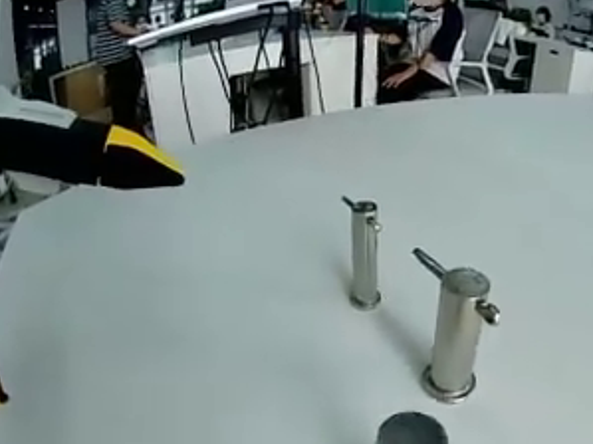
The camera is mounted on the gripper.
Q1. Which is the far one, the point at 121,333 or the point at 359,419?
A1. point at 121,333

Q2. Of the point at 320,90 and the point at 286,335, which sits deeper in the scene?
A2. point at 320,90

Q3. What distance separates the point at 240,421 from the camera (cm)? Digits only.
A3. 17.9

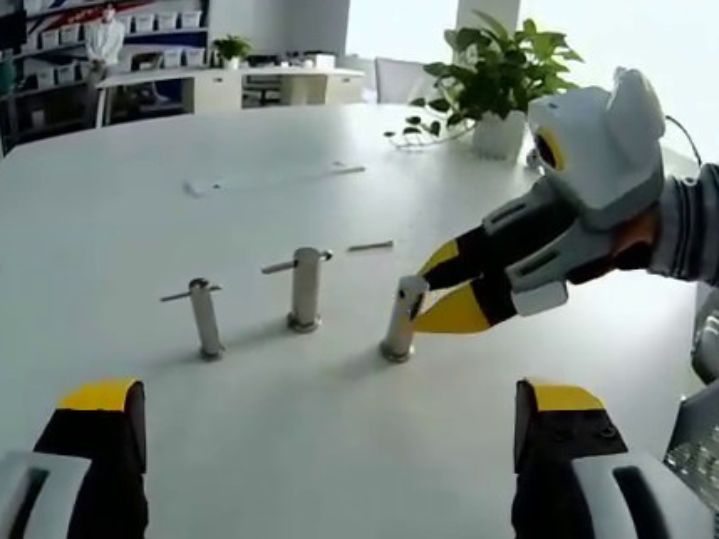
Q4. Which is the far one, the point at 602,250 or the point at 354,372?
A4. point at 354,372

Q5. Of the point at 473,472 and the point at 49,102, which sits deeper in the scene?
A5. point at 49,102

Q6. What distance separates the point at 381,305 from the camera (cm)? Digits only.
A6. 30.8

